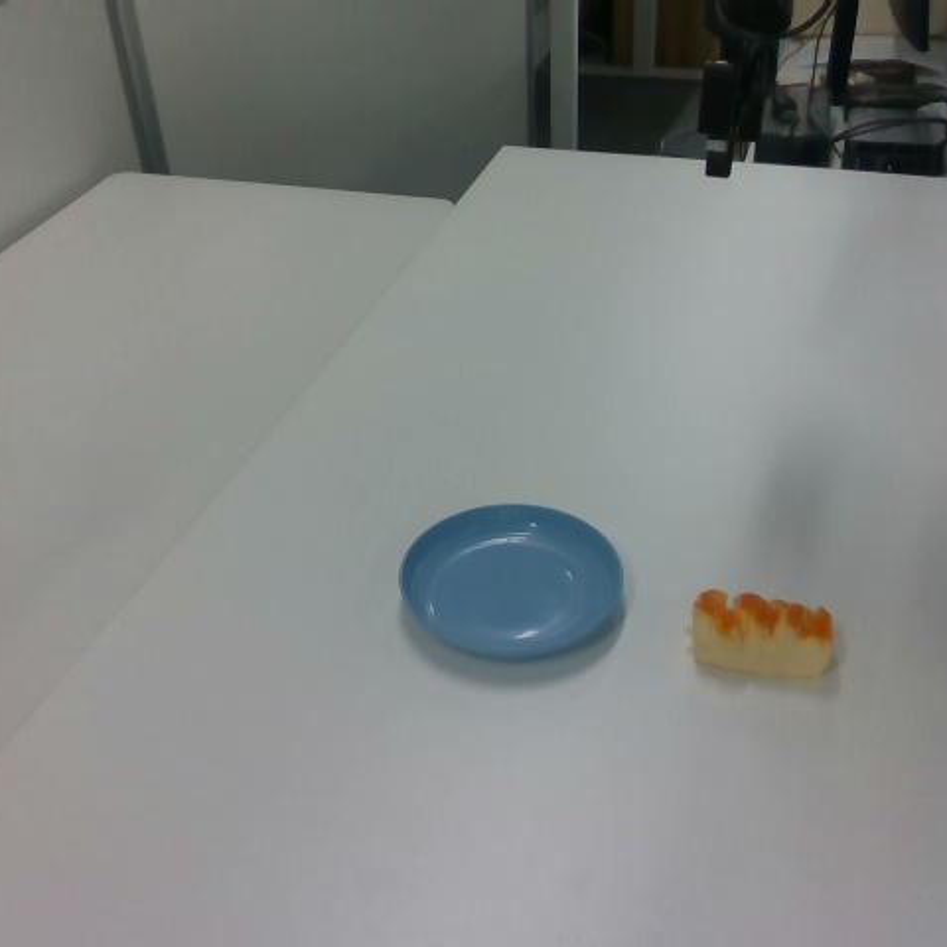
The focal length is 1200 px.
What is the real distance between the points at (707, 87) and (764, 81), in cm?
10.2
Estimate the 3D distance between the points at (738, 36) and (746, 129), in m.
0.135
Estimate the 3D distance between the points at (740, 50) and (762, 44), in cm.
5.5
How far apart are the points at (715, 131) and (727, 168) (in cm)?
4.8
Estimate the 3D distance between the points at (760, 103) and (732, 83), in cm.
12.6
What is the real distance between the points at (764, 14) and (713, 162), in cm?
12.5
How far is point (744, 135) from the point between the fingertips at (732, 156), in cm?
4.4
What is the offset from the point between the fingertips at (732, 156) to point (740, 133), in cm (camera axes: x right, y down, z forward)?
1.5, -3.0, 2.9
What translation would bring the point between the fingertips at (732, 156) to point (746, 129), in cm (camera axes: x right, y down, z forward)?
1.9, -3.2, 2.5
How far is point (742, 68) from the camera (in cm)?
100.6
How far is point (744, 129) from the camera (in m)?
1.117
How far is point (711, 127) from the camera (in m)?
1.012
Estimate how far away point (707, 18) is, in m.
1.010
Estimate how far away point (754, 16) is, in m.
0.983
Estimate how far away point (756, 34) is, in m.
0.991
